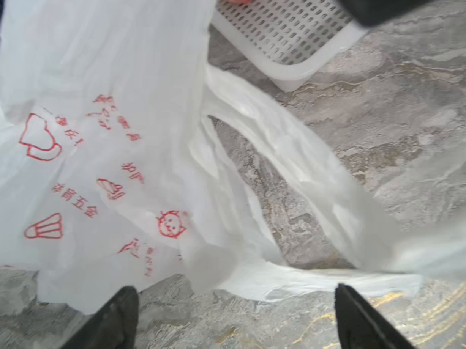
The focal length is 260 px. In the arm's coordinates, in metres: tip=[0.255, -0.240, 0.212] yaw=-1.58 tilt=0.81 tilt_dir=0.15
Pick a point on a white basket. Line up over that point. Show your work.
White basket: pixel (297, 25)
Spot straight below the gripper: (268, 267)
Gap right in the picture ~ 0.054 m
Gap up in the picture ~ 0.296 m
Picture right, in the arm's axes = (cos(yaw), sin(yaw)) = (cos(-1.58), sin(-1.58)) = (-0.009, -1.000)
Picture up, in the arm's axes = (-sin(yaw), cos(yaw)) = (1.000, -0.009)
Move = gap right * picture right + gap up * picture up = 0.054 * (-0.009, -1.000) + 0.296 * (1.000, -0.009) = (0.296, -0.057) m
Target = tip + move = (0.255, -0.240) + (0.296, -0.057) = (0.551, -0.297) m
Distance to move = sqrt(0.296**2 + (-0.057)**2) = 0.301 m
Lined up before the move (within 0.02 m)? 0.301 >= 0.02, so no
